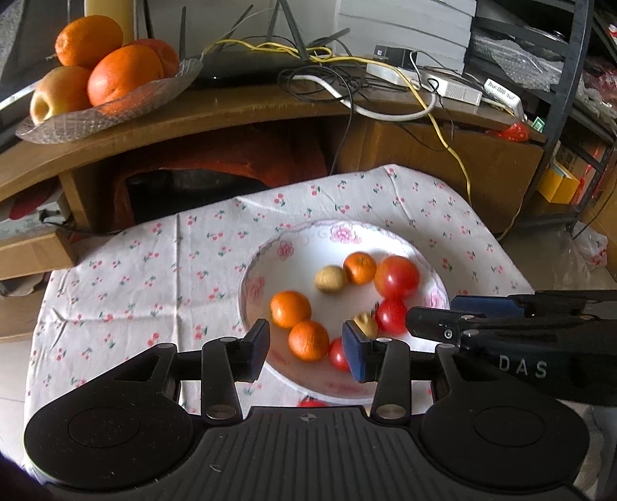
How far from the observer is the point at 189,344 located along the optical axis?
9.10 inches

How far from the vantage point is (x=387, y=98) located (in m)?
0.336

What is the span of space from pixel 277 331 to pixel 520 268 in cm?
79.7

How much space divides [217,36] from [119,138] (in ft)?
1.288

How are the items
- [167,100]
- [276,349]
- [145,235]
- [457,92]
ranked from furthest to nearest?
[457,92], [145,235], [167,100], [276,349]

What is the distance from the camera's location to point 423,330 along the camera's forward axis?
0.158 m

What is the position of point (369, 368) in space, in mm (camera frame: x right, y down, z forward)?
(24, 41, 102)

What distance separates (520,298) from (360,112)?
263mm

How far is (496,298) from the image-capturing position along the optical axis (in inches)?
6.21

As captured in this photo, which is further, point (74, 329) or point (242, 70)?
point (242, 70)

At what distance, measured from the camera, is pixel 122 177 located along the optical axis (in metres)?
0.323

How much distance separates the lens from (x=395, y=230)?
1.124ft

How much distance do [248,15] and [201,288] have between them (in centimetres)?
57.2

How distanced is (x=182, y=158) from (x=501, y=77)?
2.523ft

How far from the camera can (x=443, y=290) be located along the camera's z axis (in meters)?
0.244

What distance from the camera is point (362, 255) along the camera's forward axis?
0.269 meters

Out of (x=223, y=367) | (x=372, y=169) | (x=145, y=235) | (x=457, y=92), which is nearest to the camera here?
(x=223, y=367)

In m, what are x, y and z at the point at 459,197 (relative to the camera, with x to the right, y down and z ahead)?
(0.230, -0.095, 0.385)

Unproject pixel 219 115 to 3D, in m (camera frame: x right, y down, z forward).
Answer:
(-0.091, -0.150, 0.262)

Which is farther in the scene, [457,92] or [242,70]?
[457,92]

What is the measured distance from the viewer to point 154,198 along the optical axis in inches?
14.55

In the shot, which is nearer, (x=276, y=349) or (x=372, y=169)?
(x=276, y=349)

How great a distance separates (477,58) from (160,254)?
906 millimetres
